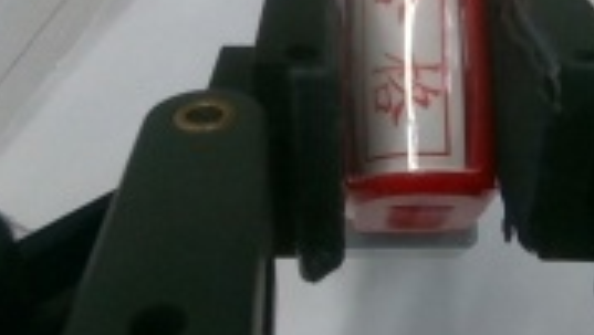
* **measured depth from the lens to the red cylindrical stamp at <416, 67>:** 10.1 cm
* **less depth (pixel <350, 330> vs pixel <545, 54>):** Pixel <545, 54>
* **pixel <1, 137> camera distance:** 17.6 cm
